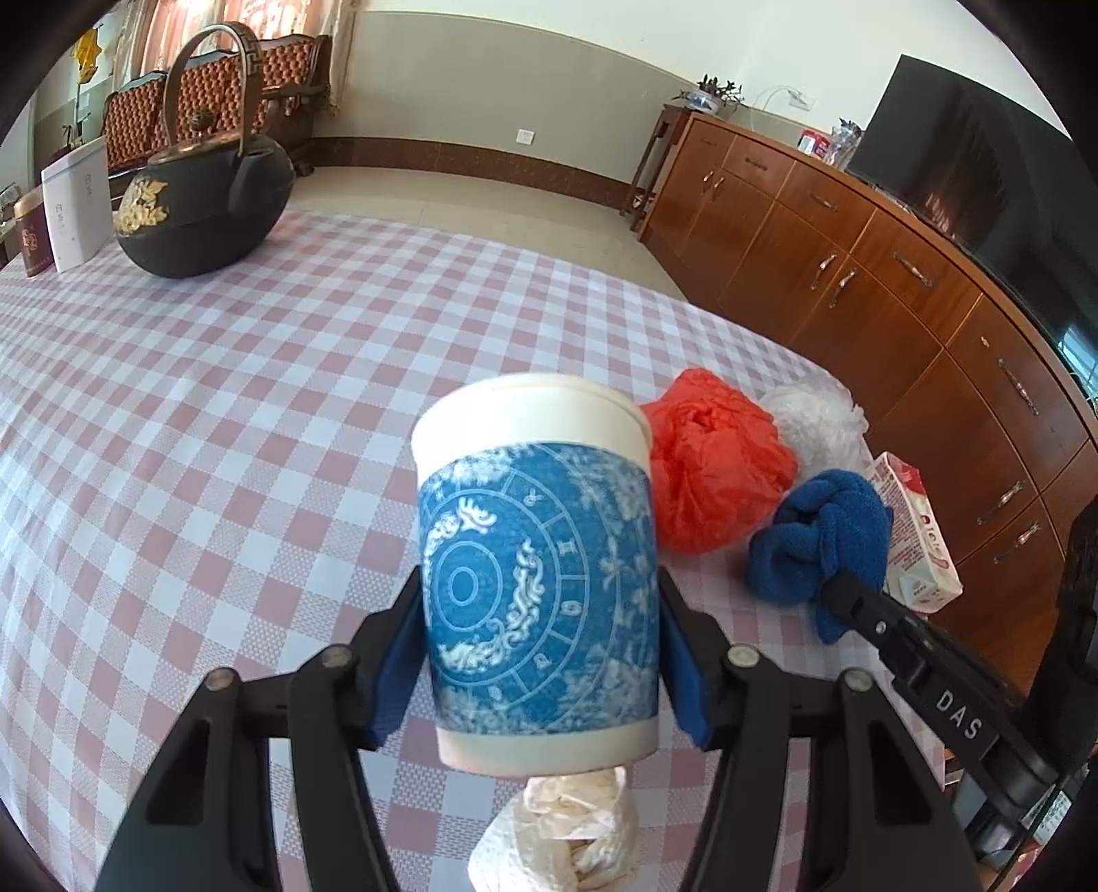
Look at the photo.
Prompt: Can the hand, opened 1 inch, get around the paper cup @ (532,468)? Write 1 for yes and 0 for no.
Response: 0

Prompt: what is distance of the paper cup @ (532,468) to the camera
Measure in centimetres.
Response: 8.3 centimetres.

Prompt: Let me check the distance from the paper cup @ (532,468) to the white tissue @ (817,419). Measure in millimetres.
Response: 194 millimetres.

